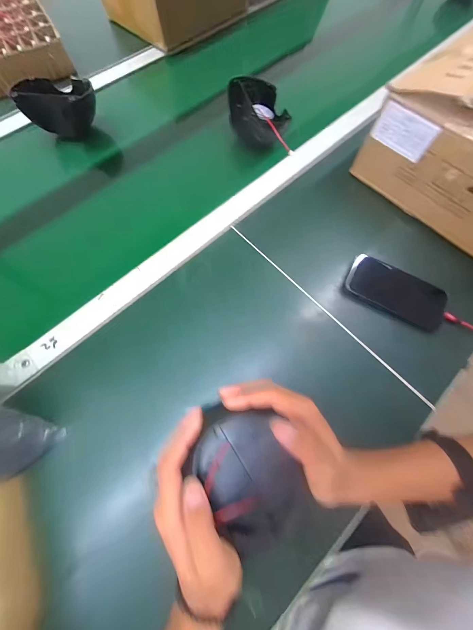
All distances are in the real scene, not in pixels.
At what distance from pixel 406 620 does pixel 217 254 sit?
1.547ft

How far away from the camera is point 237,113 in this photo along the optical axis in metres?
0.449

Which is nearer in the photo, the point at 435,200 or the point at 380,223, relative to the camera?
the point at 435,200

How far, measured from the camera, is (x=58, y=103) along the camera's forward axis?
0.417 m

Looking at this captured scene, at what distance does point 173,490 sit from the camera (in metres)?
0.213

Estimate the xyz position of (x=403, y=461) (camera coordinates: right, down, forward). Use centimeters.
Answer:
(21.9, 19.3, 32.8)

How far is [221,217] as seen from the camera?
0.421 meters

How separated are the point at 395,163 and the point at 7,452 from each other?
2.108ft

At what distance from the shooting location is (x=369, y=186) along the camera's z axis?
451 millimetres

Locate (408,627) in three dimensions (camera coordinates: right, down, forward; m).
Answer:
(0.168, 0.306, 0.244)

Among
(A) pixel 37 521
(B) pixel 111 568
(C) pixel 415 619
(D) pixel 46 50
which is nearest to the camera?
(C) pixel 415 619

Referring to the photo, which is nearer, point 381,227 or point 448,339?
point 448,339

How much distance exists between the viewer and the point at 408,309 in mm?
372

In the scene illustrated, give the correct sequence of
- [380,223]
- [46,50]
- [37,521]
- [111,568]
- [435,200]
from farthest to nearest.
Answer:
[46,50] → [380,223] → [435,200] → [111,568] → [37,521]

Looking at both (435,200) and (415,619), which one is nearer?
(415,619)

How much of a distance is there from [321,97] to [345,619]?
968mm

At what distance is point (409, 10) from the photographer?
1129mm

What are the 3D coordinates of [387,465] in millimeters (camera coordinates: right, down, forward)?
(205, 206, 340)

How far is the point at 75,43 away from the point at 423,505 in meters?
1.177

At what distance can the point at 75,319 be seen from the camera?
14.27 inches

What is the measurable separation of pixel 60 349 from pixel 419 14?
1.954 m

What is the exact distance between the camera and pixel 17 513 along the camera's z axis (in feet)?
0.880

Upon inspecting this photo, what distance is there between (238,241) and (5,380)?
0.375 metres
